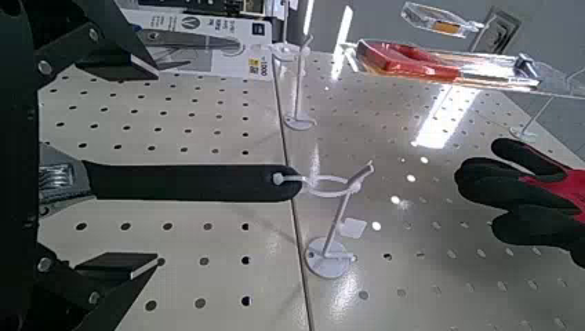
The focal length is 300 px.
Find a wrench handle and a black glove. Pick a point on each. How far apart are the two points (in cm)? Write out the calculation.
Wrench handle: pixel (180, 182), depth ≈ 13.9 cm
Black glove: pixel (531, 195), depth ≈ 18.5 cm
Offset in the image plane ≈ 20.2 cm
Depth offset = 18.5 - 13.9 = 4.6 cm
Distance = √(offset in the image plane² + depth offset²) = √(20.2² + 4.6²) = 20.7 cm
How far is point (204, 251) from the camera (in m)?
0.213
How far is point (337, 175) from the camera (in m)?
0.294
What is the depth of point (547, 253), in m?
0.266
